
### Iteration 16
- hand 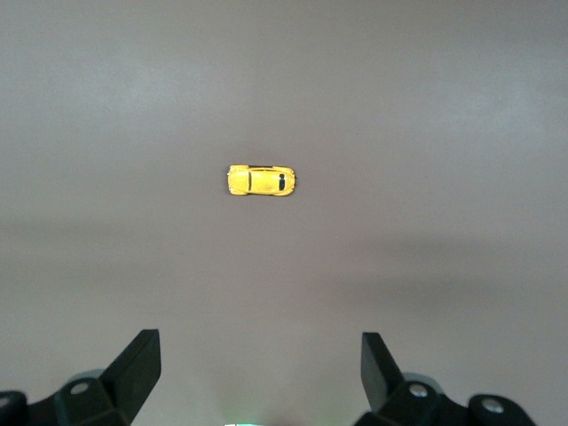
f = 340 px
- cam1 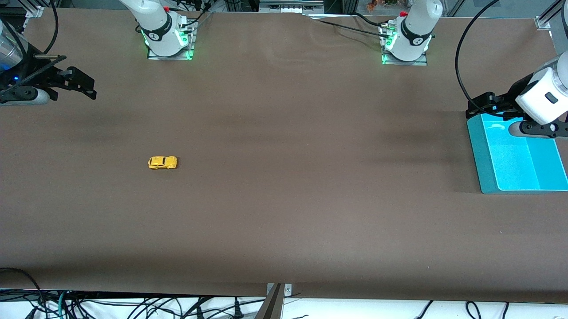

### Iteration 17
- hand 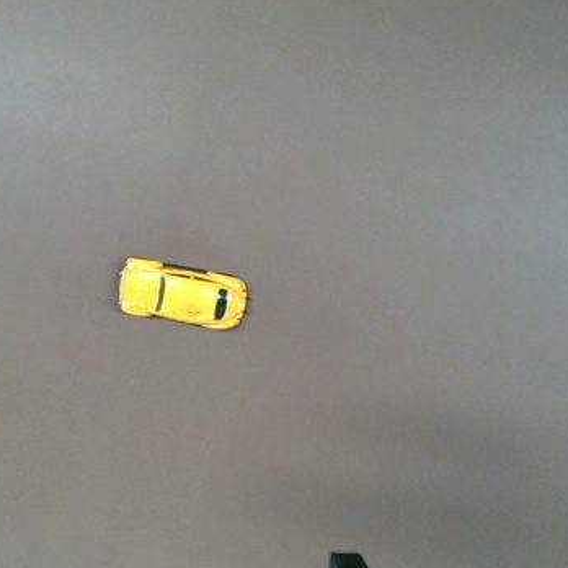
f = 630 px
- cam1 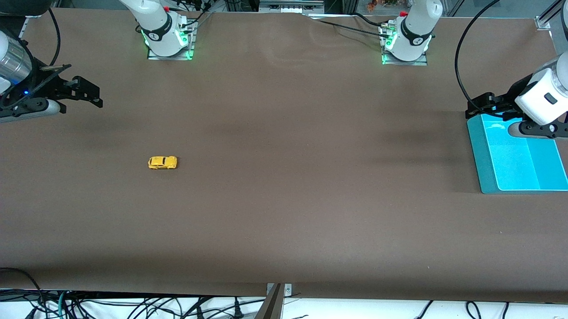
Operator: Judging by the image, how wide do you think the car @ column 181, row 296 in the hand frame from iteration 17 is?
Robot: 4.3 centimetres.
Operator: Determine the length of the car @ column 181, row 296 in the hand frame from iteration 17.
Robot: 10.8 centimetres.
